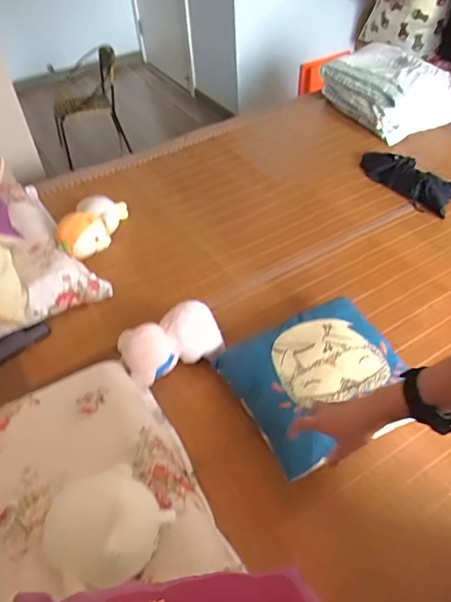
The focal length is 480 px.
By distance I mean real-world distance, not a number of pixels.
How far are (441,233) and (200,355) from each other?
76.0cm

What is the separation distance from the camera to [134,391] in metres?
1.040

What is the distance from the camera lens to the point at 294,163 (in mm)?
1662

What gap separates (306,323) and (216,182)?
2.475 feet

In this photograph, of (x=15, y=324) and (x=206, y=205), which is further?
(x=206, y=205)

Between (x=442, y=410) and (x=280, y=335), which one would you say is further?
(x=280, y=335)

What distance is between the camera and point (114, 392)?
0.997m

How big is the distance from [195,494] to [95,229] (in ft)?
2.771

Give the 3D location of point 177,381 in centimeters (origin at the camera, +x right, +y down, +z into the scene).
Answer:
(-10.9, 18.5, 110.6)

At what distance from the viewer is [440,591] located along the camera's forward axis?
2.535ft

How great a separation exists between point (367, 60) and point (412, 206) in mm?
671

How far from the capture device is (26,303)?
4.090ft

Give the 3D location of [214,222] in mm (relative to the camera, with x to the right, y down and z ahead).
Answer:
(-33, -245, 1506)

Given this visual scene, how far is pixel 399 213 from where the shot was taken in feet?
4.591

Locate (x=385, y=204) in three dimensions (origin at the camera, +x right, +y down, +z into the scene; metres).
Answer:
(0.483, -0.291, 1.445)

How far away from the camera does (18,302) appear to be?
1.241 metres

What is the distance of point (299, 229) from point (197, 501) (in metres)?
0.855

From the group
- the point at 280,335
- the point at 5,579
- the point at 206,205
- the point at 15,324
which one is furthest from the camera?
the point at 206,205

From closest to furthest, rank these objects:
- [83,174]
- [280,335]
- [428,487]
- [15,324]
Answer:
[428,487]
[280,335]
[15,324]
[83,174]

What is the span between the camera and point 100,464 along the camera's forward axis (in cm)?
89.0

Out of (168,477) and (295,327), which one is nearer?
(168,477)

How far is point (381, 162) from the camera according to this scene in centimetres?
153.2

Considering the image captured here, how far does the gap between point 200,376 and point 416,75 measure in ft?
4.141
